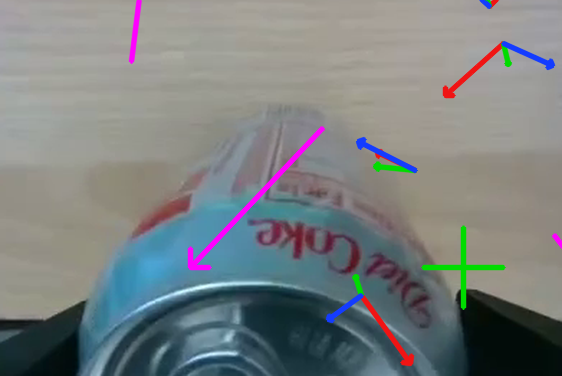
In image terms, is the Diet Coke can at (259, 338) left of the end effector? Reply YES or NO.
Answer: YES
